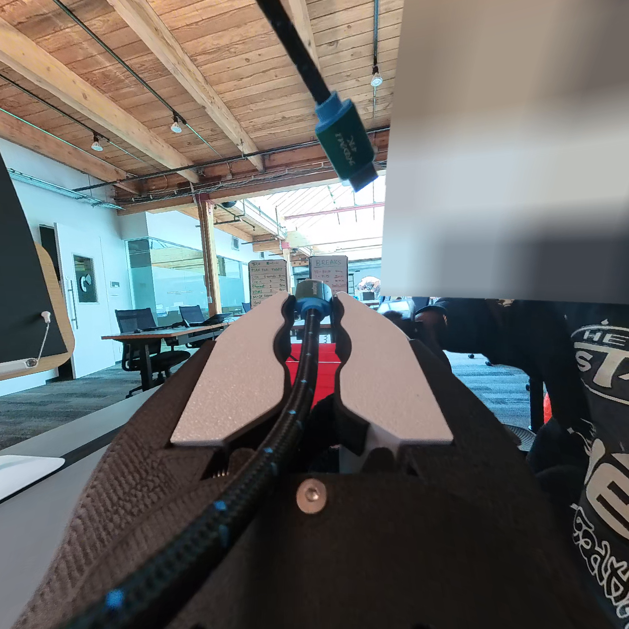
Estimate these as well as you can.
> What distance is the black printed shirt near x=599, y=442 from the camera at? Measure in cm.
22.7 cm
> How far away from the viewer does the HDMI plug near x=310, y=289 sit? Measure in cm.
13.0 cm
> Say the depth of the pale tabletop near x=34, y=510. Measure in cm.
30.9 cm
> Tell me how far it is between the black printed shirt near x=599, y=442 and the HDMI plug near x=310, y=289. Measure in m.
0.292 m
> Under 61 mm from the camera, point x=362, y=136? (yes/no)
no
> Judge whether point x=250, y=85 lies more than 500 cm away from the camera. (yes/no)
no
